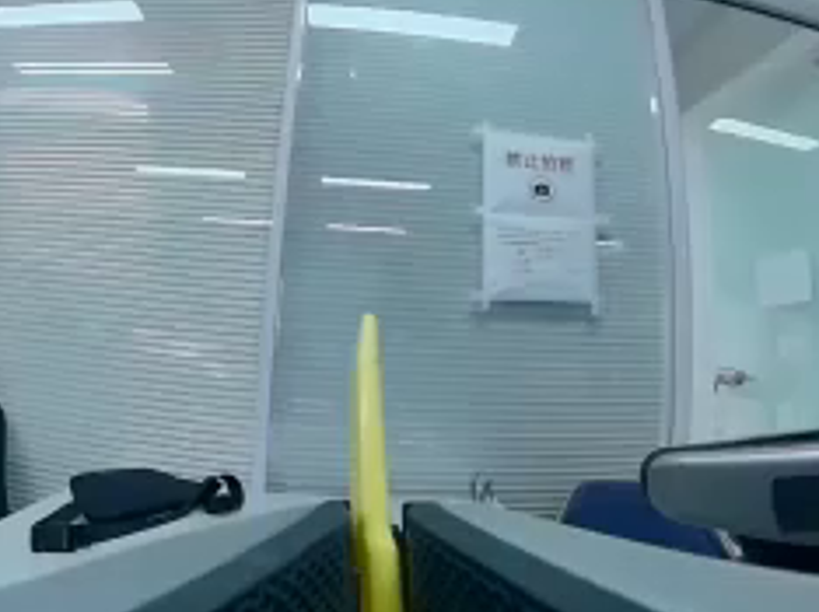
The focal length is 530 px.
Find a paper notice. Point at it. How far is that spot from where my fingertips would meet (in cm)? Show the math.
Where the fingertips would meet: pixel (401, 493), depth ~ 11.0 cm
Paper notice: pixel (540, 236), depth ~ 130.9 cm
Forward = object depth - fingertip depth = 130.9 - 11.0 = 119.9 cm
Right of the fingertips ~ 44.0 cm
Down from the fingertips ~ -9.3 cm
Straight-line distance = sqrt(forward**2 + right**2 + down**2) = sqrt(119.9**2 + 44.0**2 + (-9.3)**2) = 128.1 cm
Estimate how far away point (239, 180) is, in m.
1.30
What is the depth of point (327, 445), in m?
1.21
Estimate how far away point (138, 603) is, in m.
0.06
